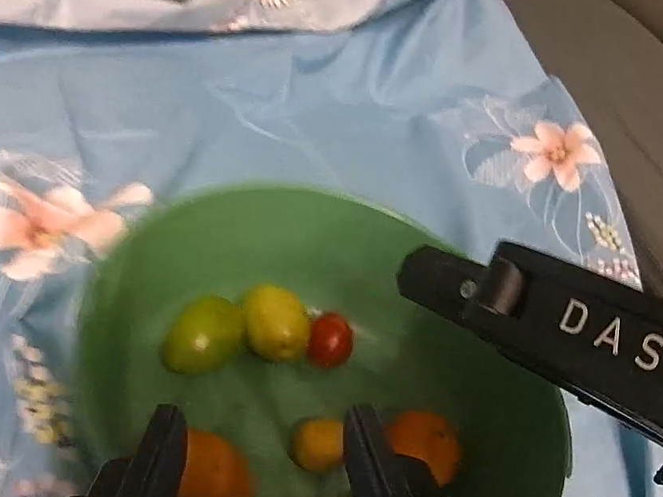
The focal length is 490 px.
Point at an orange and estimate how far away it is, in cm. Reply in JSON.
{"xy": [423, 435], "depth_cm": 21.6}
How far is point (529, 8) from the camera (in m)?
0.593
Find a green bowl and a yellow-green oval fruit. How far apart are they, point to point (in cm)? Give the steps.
Green bowl: pixel (329, 248), depth ≈ 26.6 cm
Yellow-green oval fruit: pixel (205, 335), depth ≈ 23.2 cm
Difference across the image ≈ 7.7 cm
Depth difference = 26.6 - 23.2 = 3.4 cm
Straight-line distance = √(difference across the image² + depth difference²) = √(7.7² + 3.4²) = 8.4 cm
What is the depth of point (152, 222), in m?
0.200
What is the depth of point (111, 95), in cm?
39.1
